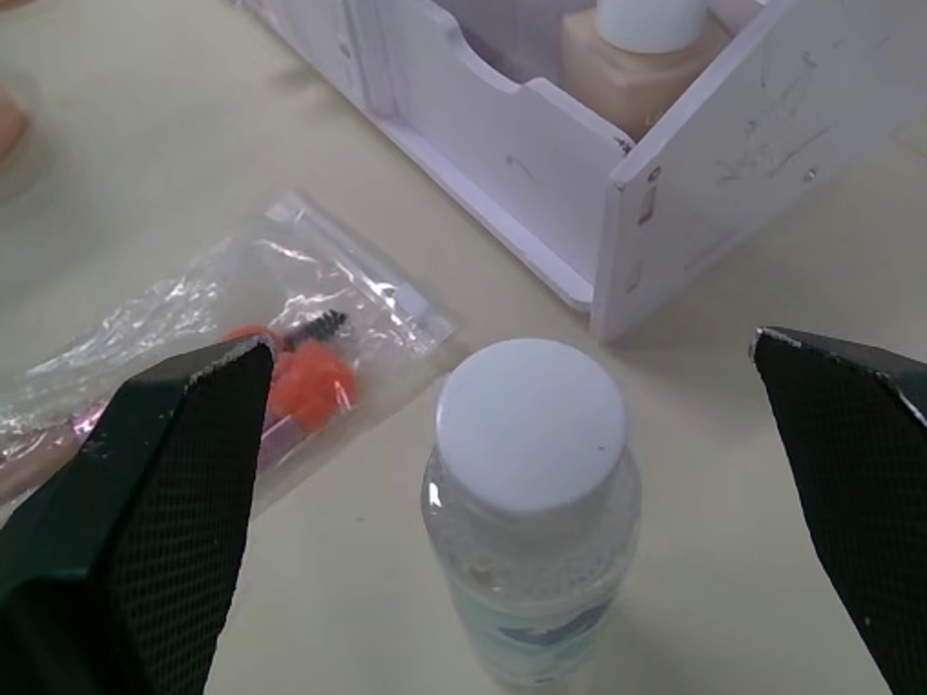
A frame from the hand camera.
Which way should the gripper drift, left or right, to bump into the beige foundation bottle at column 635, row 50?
right
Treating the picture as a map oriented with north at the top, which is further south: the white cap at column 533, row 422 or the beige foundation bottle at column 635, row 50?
the white cap
